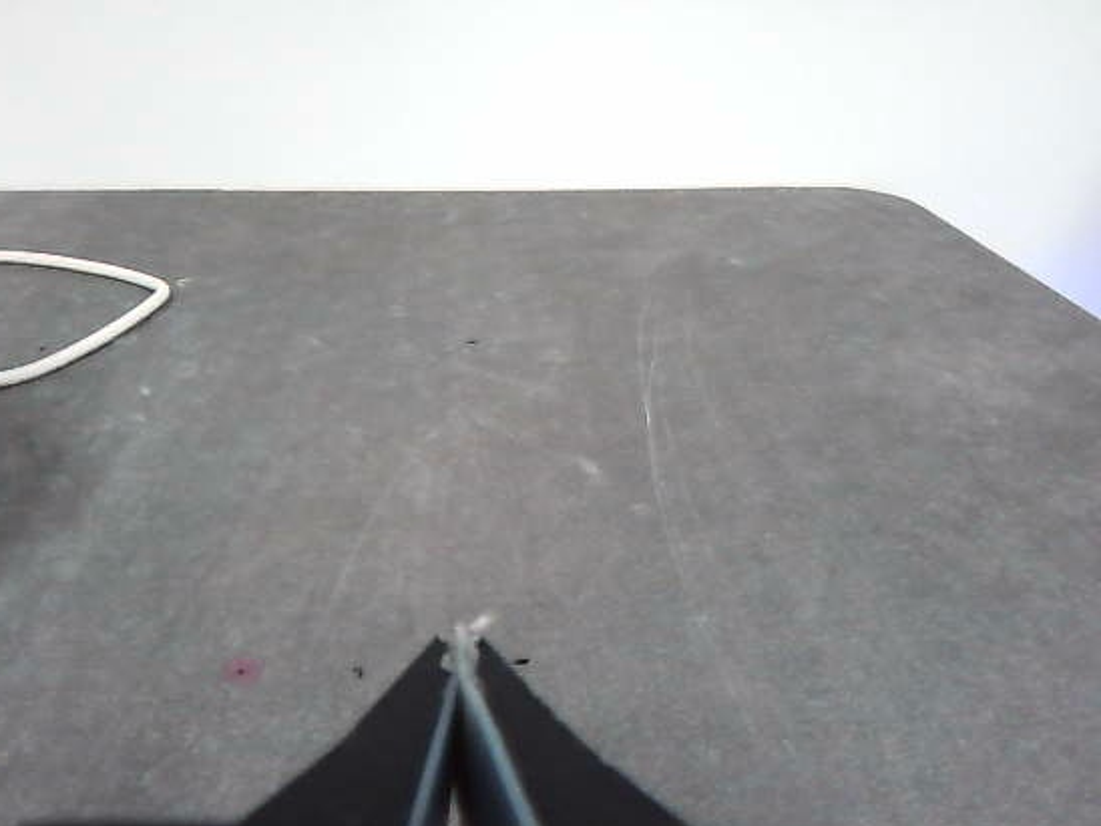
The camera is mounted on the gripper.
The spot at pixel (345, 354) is 0.0 centimetres above the table.
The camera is 21.2 centimetres above the table.
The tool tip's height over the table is 11.6 centimetres.
